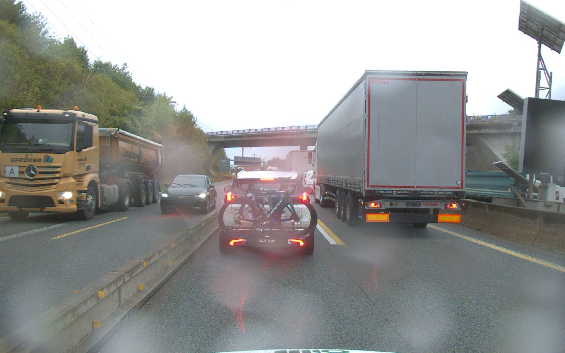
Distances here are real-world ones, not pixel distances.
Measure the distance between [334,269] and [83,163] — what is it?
33.8 feet

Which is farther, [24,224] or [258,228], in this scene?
[24,224]

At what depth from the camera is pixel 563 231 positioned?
10.3 metres

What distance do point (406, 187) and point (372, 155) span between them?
3.62 ft

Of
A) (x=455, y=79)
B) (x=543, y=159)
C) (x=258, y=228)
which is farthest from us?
(x=543, y=159)

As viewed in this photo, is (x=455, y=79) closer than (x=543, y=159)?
Yes

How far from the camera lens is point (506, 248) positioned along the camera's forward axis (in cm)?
1029

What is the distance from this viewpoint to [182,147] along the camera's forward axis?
226 feet

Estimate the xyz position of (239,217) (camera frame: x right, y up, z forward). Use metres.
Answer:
(-0.79, -0.69, 7.84)

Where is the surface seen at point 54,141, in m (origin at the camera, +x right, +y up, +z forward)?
(-7.29, 0.97, 14.87)

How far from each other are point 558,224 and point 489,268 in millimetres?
3567

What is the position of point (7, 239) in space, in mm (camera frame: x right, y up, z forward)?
(-6226, -1406, 10589)

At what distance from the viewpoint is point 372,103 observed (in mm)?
11545

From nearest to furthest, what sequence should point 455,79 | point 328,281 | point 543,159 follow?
point 328,281
point 455,79
point 543,159

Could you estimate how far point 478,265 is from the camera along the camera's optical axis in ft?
27.0

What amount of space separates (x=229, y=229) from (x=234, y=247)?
11.5 inches

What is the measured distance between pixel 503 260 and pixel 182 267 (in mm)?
5901

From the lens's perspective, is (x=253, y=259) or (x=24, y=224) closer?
(x=253, y=259)

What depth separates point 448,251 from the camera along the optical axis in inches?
390

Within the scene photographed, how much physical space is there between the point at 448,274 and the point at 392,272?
87cm

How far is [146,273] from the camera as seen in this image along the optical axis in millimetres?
5675

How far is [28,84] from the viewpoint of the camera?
2901 centimetres

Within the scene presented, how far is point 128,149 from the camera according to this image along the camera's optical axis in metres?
18.8
